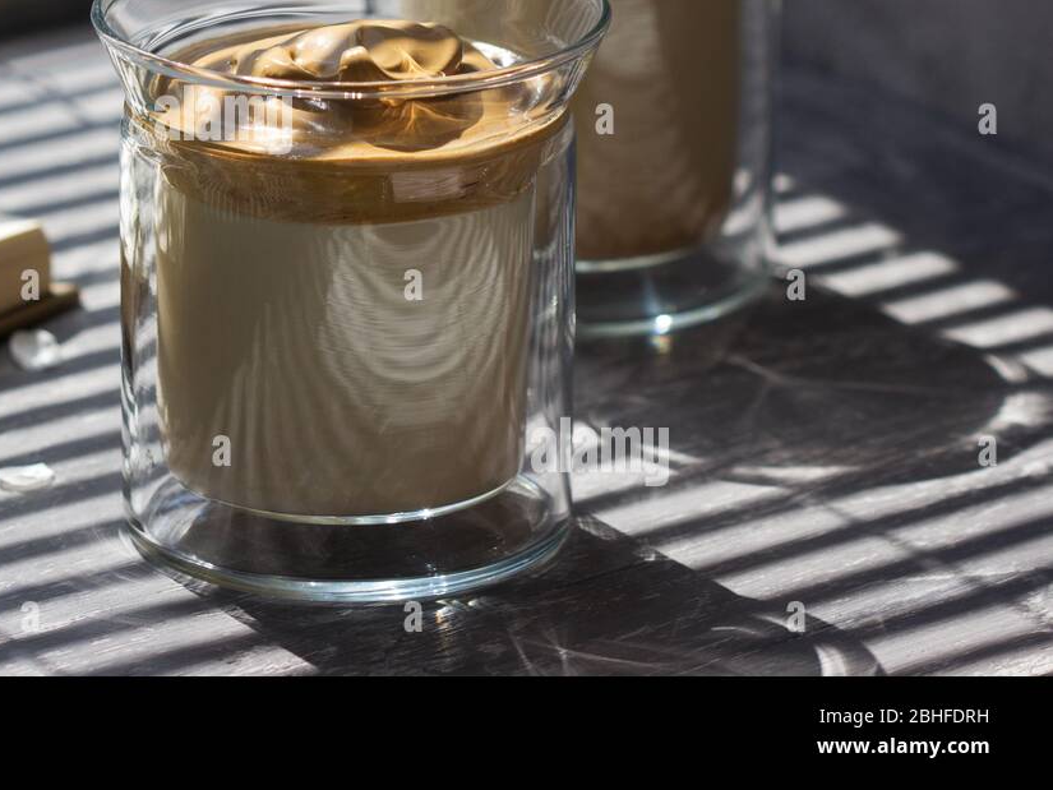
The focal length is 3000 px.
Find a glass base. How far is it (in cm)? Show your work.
Pixel: (356, 546)
Endpoints: (138, 546), (566, 536)
Apparent size = sqrt((566 - 138)**2 + (546 - 536)**2) = 428 px
Physical size ~ 7.4 cm
Distance = focal length * physical size / apparent size = 3000 * 7.4 / 428 = 51.9 cm
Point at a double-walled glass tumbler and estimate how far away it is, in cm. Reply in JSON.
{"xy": [346, 258], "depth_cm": 49.7}
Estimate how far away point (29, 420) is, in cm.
58.3
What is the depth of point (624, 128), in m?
0.600
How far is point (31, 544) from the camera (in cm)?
54.1
